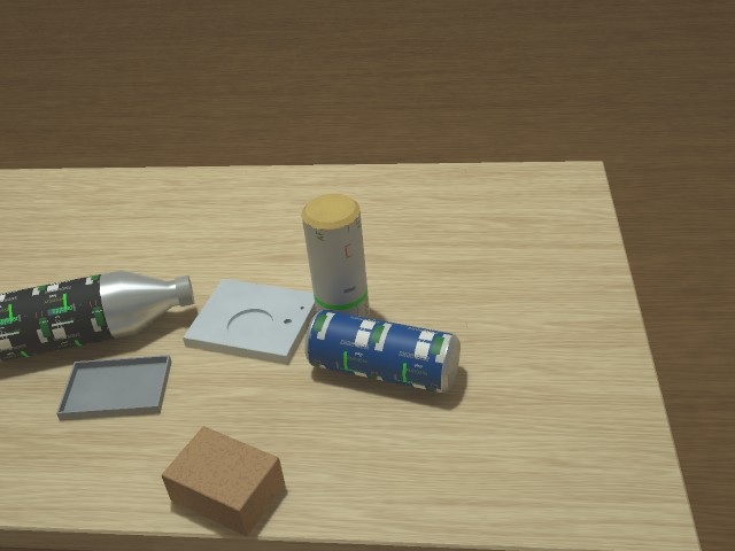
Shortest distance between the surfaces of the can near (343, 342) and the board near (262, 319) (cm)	2.4 cm
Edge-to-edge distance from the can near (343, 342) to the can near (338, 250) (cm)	0.6 cm
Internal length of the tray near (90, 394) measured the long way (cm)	8.9 cm
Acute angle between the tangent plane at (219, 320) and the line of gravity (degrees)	90°
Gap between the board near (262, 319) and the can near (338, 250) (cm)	0.5 cm
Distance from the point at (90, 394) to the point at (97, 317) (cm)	7.3 cm
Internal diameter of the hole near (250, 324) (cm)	4.6 cm
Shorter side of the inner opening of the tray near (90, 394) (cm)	6.2 cm
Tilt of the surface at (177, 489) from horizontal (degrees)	89°
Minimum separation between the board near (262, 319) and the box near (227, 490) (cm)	11.3 cm
